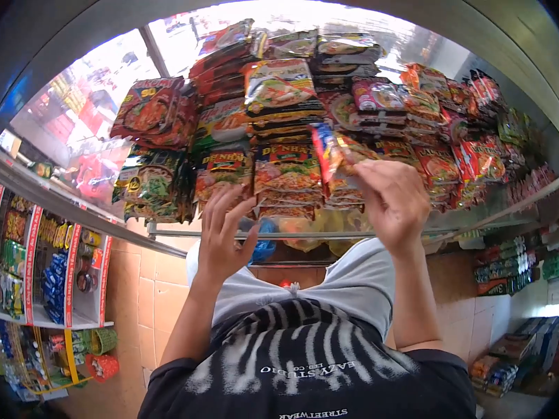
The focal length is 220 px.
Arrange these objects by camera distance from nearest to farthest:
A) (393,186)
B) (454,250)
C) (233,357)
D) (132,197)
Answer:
(393,186), (233,357), (132,197), (454,250)

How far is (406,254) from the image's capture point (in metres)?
0.26

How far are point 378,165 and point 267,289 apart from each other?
415 mm

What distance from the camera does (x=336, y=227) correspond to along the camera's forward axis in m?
0.97

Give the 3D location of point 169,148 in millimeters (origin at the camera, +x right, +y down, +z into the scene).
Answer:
(-229, -127, 395)

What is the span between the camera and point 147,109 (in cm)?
31.9

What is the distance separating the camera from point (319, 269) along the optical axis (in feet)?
3.59

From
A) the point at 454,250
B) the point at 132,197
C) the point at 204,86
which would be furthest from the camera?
the point at 454,250

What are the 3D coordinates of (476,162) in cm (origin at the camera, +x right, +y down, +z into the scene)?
(45.1, -10.6, 32.9)

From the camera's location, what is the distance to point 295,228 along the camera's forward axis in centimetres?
93.3

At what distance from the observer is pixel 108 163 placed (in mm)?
1149

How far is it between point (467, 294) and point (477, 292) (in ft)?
0.43

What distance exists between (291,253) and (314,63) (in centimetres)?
112.9

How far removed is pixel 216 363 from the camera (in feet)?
0.86

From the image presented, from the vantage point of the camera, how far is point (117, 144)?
158.2 centimetres

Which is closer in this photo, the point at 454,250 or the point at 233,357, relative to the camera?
the point at 233,357

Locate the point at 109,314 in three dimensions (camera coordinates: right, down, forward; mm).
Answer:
(-1152, 713, 978)

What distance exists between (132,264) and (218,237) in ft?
3.84

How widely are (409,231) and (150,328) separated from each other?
4.624ft

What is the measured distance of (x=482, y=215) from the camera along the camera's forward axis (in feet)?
2.36

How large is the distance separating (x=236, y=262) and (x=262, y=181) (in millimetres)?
150

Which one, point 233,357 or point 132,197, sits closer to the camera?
point 233,357
